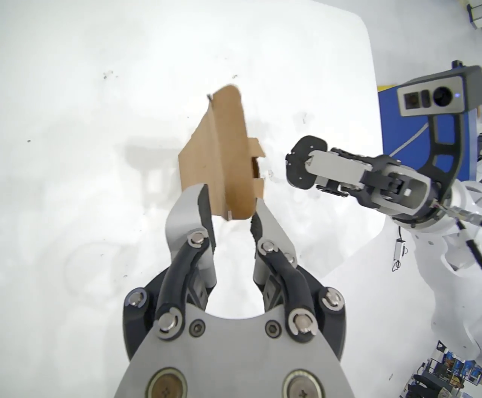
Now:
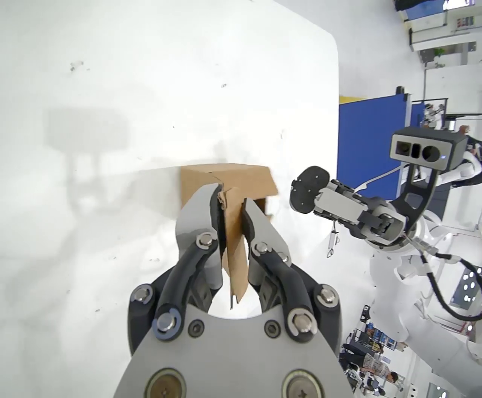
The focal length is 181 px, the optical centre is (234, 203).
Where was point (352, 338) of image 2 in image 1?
[426, 369]
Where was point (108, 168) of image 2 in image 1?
[133, 153]
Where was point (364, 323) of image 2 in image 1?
[442, 352]
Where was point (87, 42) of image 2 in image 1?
[115, 55]
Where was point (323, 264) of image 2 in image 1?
[388, 279]
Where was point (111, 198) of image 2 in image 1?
[136, 177]
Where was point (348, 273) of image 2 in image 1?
[421, 292]
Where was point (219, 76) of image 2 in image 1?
[229, 68]
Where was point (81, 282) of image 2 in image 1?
[112, 247]
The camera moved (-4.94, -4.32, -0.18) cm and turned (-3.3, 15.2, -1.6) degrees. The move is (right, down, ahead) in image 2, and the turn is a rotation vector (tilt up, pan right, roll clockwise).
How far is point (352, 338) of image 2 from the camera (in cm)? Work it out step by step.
In image 1: (426, 369)
Lens distortion: too large to triangulate
Estimated depth ≈ 542.2 cm
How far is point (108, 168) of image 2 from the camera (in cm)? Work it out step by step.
In image 1: (133, 153)
Lens distortion: small
With the camera's turn undone = (133, 153) rotated by (3.3, -15.2, 1.6) degrees = (56, 125)
Shift in x = 56 - 108 = -52 px
Pixels from centre = 56 - 234 = -178 px
Depth = (focal length * move right - pixels from centre * move ahead) / shift = (181 * (-4.94) - (-178) * (-0.18)) / (-52) = (-894.14 - 32.04) / (-52) = -926.18 / (-52) = 17.8 cm
